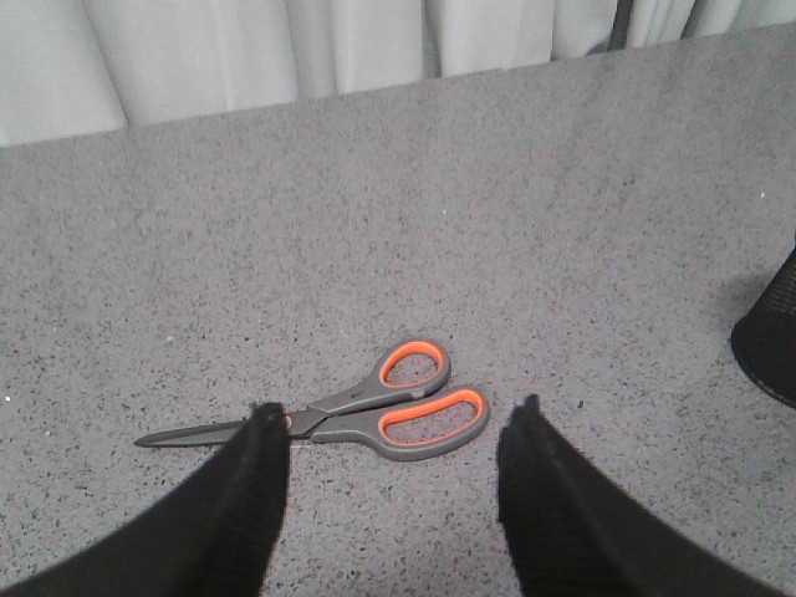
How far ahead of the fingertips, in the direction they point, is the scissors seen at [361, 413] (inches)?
8.1 in
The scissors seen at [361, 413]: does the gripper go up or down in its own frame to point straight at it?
down
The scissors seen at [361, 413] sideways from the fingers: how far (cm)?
1.9 cm left
